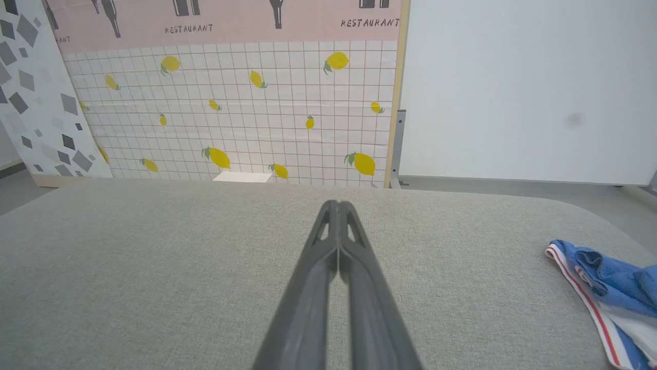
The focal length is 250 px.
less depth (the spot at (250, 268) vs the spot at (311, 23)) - the spot at (250, 268)
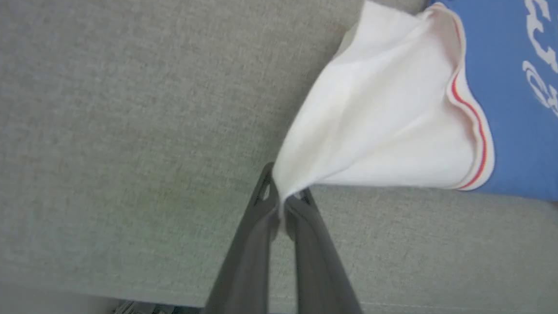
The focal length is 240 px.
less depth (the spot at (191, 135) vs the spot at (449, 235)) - the spot at (191, 135)
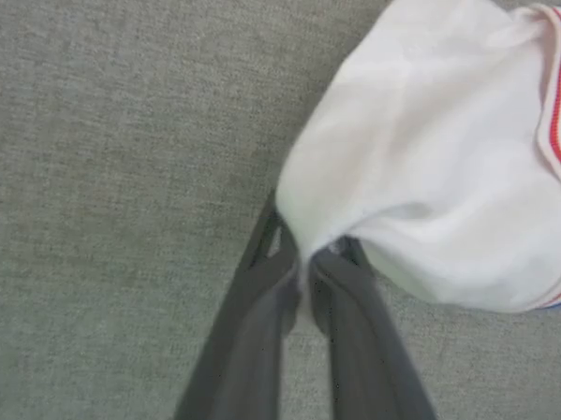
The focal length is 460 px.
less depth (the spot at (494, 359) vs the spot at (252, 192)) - the spot at (252, 192)
